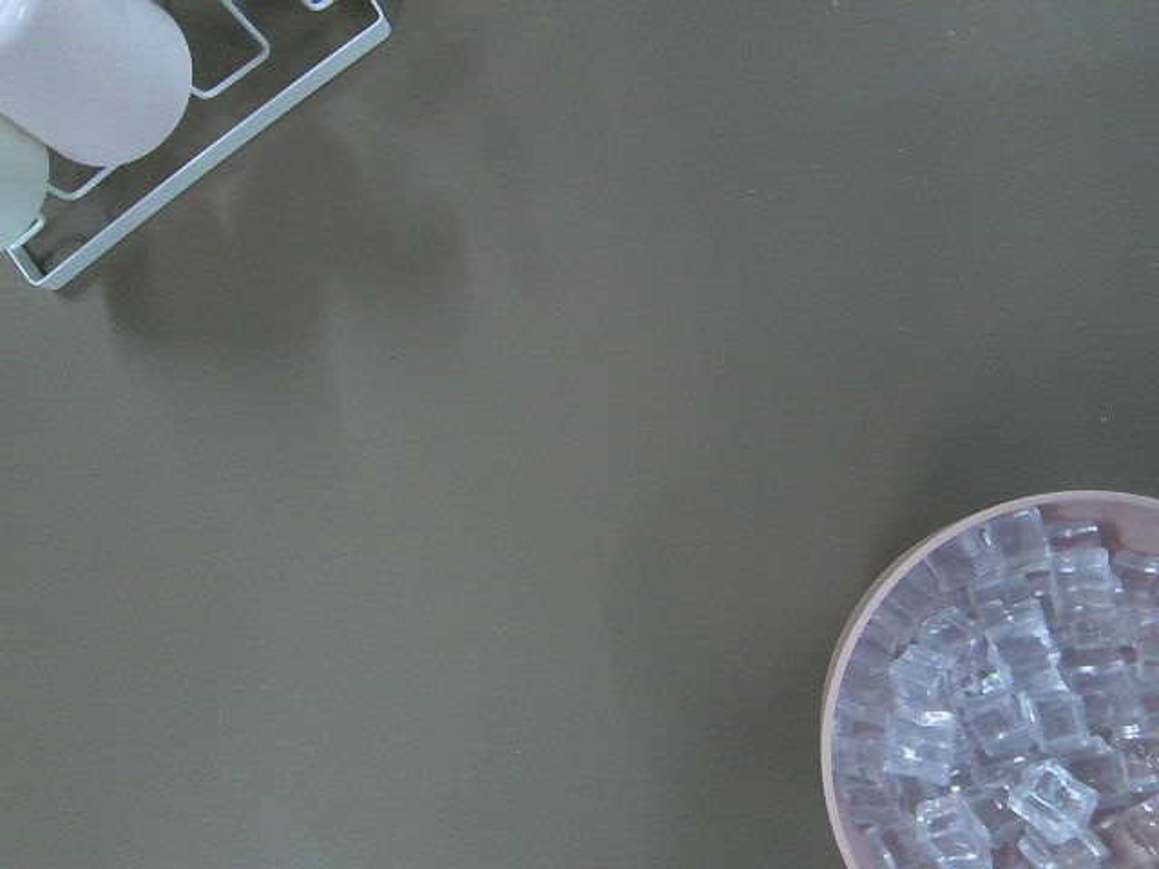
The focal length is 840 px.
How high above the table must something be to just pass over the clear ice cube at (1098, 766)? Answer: 5.7cm
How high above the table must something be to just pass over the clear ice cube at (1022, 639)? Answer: 6.9cm
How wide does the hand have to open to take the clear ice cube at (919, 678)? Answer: 2.3cm
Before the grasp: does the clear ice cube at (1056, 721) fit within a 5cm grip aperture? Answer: yes
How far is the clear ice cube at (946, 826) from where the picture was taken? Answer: 35.0cm
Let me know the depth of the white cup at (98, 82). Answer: 31.6cm
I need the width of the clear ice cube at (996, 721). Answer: 2.1cm
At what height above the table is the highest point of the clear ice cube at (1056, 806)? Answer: 5.8cm
